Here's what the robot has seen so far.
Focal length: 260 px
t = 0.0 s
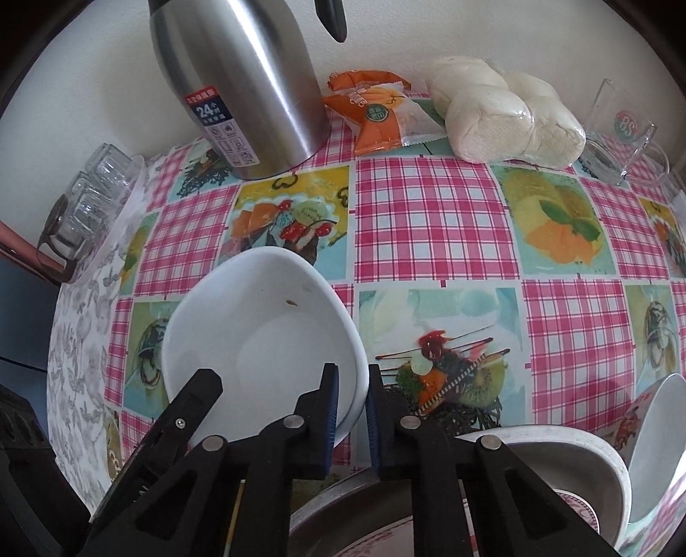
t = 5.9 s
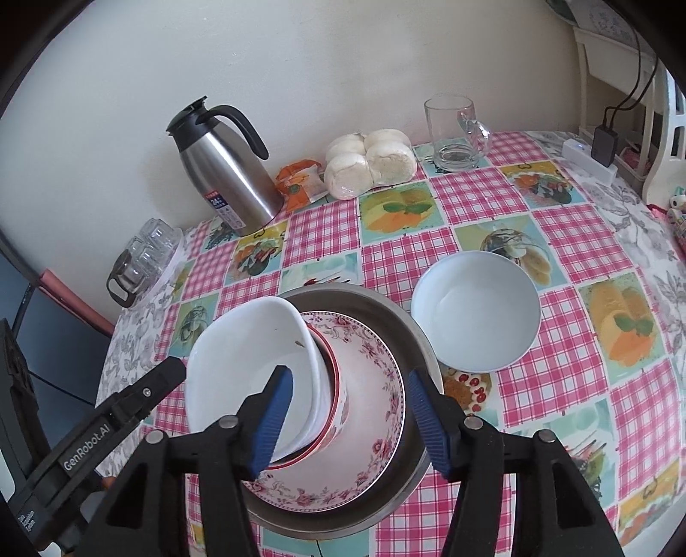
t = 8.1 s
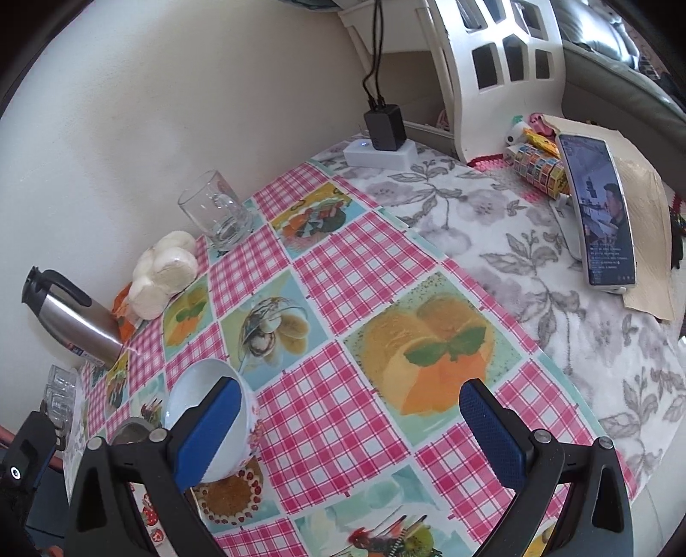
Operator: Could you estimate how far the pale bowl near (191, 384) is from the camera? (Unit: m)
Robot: 0.221 metres from the camera.
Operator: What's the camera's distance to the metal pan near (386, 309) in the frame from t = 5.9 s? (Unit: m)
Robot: It's about 0.223 metres away.
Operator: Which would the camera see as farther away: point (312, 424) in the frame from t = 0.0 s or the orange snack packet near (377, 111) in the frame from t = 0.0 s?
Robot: The orange snack packet near (377, 111) in the frame from t = 0.0 s is the farther one.
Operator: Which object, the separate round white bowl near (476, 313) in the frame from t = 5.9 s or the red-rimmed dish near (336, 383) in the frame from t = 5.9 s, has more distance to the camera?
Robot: That would be the separate round white bowl.
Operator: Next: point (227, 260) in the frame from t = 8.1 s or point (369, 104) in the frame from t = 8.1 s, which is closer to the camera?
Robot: Point (369, 104) in the frame from t = 8.1 s, it seems.
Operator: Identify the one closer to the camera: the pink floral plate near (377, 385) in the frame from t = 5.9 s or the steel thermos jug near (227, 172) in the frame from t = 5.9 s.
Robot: Going with the pink floral plate.
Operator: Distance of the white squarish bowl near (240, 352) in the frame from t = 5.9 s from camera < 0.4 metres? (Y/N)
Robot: Y
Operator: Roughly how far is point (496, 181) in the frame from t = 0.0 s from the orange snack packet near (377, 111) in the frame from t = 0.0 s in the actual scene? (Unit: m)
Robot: Estimated: 0.121 metres.
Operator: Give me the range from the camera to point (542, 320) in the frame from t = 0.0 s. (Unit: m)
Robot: Depth: 0.150 metres.
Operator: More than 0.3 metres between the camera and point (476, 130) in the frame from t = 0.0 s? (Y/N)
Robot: N
